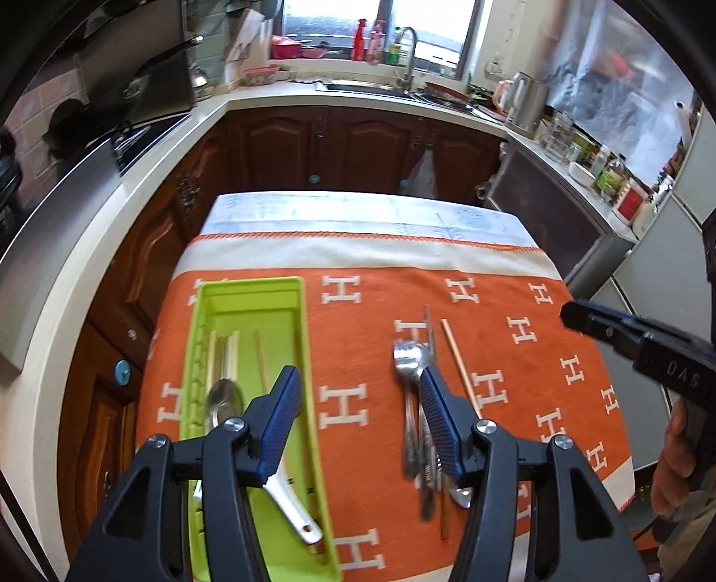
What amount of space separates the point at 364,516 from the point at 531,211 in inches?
40.91

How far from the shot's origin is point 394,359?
0.982ft

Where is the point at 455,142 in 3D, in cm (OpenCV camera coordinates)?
(38.9, -63.6, 89.9)

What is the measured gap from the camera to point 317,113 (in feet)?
2.499

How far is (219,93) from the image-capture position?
0.724m

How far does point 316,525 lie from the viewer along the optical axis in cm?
17.5

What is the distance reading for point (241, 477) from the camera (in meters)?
0.063

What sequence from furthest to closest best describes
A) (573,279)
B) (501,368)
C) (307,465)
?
(573,279)
(501,368)
(307,465)

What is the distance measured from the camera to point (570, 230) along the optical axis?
0.661 metres

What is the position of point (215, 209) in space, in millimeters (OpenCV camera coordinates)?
(-254, -171, 431)

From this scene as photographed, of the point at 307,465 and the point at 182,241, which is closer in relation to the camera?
the point at 307,465

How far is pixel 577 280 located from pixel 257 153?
1158mm

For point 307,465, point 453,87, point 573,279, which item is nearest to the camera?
point 307,465

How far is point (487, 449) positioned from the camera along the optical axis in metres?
0.067

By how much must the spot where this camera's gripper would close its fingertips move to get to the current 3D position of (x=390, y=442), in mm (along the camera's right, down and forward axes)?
(33, 100, 113)

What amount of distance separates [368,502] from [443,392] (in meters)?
0.185

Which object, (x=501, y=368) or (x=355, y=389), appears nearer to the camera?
(x=355, y=389)

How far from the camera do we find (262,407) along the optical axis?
89mm

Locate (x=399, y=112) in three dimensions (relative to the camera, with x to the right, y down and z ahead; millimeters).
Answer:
(151, -671, 787)

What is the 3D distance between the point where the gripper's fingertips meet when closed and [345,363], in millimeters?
162

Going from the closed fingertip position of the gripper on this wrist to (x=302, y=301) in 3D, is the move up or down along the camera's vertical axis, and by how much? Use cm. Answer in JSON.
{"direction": "up", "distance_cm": 3.7}

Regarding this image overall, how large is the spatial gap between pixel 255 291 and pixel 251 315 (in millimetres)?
32

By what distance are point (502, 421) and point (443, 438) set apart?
247 mm

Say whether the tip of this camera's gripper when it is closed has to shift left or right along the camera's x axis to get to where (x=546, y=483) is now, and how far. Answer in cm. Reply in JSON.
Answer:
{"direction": "right", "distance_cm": 5.7}

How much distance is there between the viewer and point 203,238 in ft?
1.225

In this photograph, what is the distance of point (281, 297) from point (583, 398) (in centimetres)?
44.9

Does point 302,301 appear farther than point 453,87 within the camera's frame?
No
